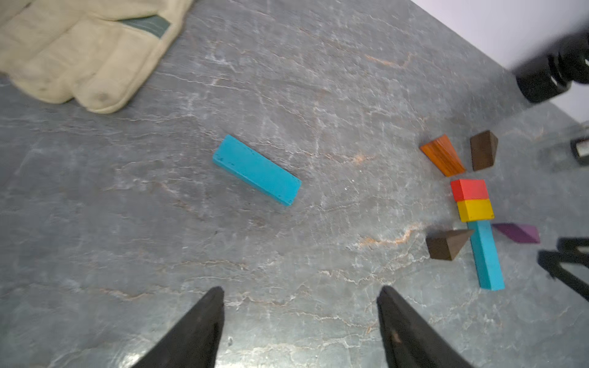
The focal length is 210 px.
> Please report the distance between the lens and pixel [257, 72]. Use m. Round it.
Approx. 0.26 meters
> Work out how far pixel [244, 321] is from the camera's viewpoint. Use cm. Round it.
Approx. 19 centimeters
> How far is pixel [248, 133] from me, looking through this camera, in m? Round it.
Approx. 0.23 meters
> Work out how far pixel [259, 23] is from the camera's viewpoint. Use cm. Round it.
Approx. 27 centimeters
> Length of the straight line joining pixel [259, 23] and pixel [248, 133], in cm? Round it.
Approx. 15 centimeters
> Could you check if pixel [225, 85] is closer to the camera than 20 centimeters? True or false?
False
